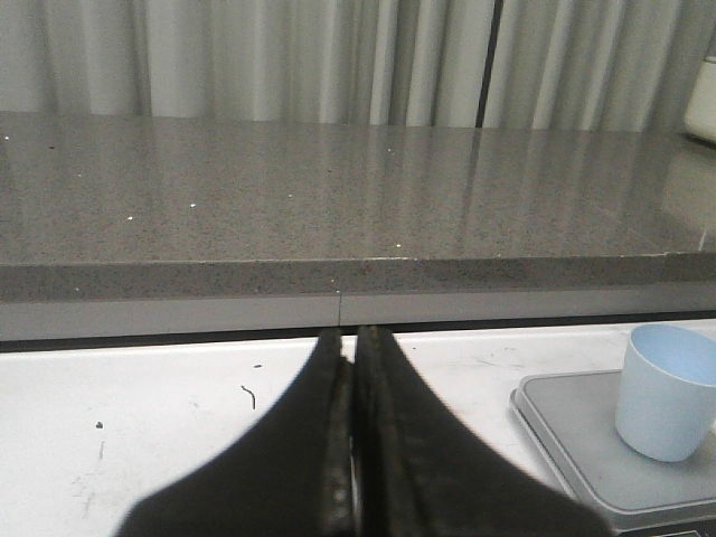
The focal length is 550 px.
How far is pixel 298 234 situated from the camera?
61.7 cm

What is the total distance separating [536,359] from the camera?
1.935 feet

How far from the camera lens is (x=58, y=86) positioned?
3.574ft

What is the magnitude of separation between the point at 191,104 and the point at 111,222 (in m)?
0.57

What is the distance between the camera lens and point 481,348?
601 mm

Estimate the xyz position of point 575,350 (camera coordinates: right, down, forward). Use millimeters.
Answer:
(239, 118, 610)

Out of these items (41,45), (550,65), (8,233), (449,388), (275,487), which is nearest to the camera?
(275,487)

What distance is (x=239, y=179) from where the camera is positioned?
2.563 feet

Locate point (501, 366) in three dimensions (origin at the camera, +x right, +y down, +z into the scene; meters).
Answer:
(0.149, 0.128, 0.574)

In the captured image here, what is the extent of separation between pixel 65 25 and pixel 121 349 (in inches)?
30.23

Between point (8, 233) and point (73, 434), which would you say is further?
point (8, 233)

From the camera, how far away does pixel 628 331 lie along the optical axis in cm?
65.6

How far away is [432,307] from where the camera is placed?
24.31 inches

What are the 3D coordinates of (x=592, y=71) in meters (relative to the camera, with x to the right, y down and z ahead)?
(0.520, -0.385, 1.233)

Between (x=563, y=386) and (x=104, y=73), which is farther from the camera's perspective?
(x=104, y=73)

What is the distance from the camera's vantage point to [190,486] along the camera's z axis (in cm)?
6.3

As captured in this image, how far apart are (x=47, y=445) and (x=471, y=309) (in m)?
0.43

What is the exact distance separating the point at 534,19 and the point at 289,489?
4.180 feet

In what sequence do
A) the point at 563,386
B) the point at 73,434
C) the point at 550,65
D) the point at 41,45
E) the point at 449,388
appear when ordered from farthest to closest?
the point at 550,65
the point at 41,45
the point at 449,388
the point at 563,386
the point at 73,434

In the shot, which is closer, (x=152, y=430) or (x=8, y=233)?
(x=152, y=430)

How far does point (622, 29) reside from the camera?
120.2 cm

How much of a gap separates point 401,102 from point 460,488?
1201 mm

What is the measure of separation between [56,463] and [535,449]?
0.38 metres
